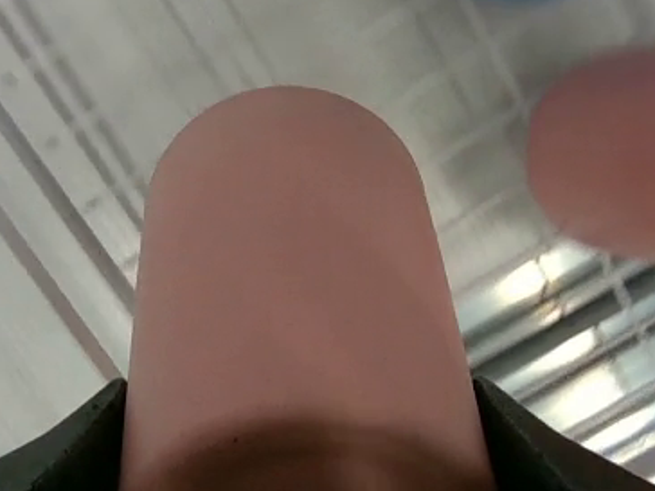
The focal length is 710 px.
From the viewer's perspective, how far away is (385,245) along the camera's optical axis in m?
0.125

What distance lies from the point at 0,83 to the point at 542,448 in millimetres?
288

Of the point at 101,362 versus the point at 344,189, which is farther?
the point at 101,362

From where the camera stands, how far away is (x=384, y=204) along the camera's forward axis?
5.34 inches

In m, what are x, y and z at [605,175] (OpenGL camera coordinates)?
(0.085, 0.021, -0.221)

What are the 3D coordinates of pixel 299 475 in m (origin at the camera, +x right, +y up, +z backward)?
(-0.004, -0.032, -0.095)

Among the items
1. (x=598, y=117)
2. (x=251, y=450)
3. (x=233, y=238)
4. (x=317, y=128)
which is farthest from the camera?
(x=598, y=117)

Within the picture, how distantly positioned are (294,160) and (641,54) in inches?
6.36

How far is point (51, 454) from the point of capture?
0.323ft

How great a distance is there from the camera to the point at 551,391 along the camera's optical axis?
0.338 m

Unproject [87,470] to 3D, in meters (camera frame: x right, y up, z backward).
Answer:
(-0.036, -0.033, -0.101)

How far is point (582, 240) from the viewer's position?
0.835ft

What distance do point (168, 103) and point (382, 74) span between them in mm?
95

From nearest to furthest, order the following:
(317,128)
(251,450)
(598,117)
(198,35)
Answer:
1. (251,450)
2. (317,128)
3. (598,117)
4. (198,35)

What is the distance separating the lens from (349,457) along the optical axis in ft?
0.310

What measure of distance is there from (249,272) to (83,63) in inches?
9.10

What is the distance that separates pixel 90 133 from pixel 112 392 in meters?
0.206

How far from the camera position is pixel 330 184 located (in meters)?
0.134

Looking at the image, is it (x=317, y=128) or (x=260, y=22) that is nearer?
(x=317, y=128)

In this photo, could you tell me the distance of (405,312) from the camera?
11.5 cm

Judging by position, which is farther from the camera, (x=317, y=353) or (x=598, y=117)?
(x=598, y=117)

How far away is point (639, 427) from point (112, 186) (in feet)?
0.905

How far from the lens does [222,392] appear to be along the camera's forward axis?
9.9 centimetres
